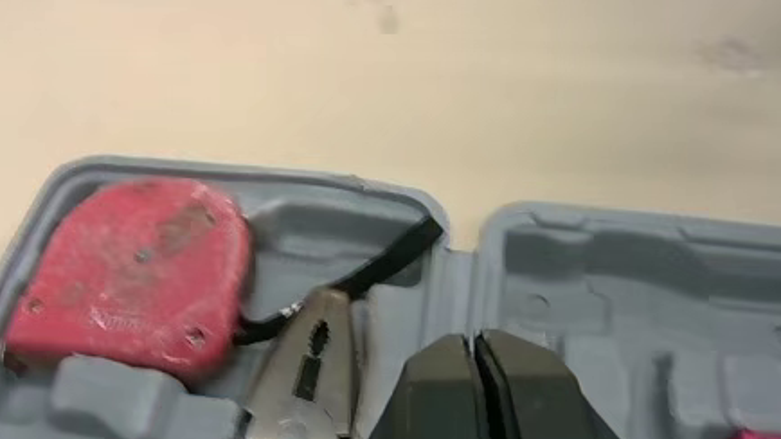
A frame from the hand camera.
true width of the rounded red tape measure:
56 millimeters
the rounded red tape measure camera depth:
189 millimeters
